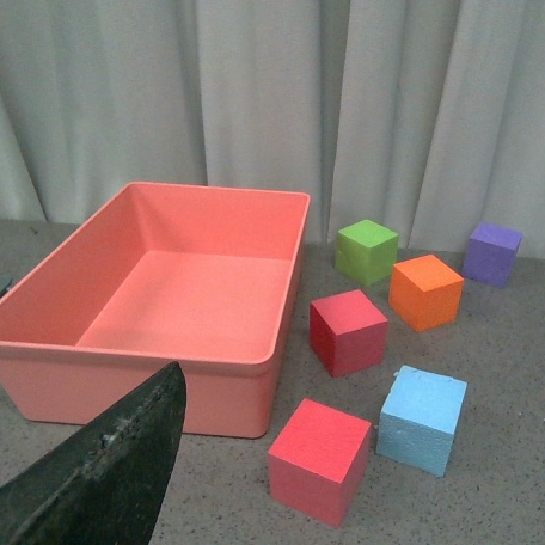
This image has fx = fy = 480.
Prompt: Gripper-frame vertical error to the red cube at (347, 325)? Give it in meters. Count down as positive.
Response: 0.195

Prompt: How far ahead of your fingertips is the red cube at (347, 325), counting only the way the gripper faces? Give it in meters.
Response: 0.313

